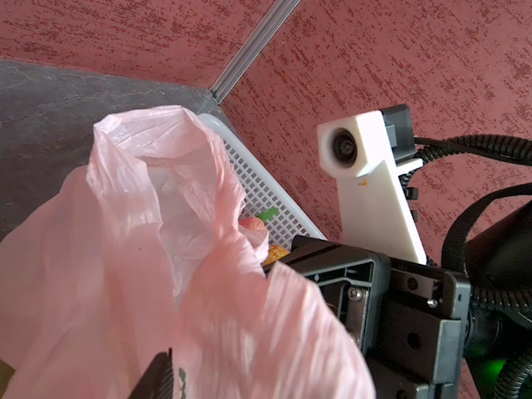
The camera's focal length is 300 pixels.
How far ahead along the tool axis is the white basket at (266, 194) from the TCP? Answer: 39.8 cm
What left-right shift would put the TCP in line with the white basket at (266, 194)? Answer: 6.0 cm right
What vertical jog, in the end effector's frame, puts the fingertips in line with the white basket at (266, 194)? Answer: 14.6 cm down
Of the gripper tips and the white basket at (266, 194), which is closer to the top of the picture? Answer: the white basket at (266, 194)
